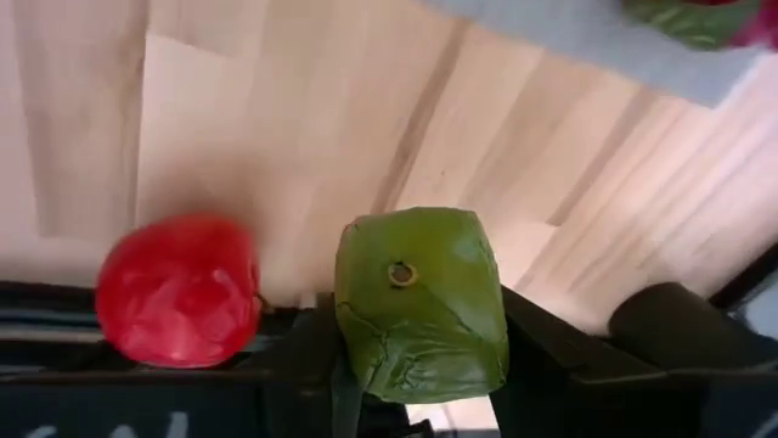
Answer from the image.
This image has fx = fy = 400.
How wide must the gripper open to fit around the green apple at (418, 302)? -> Approximately 3.3 cm
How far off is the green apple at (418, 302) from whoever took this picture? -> Approximately 7.2 cm
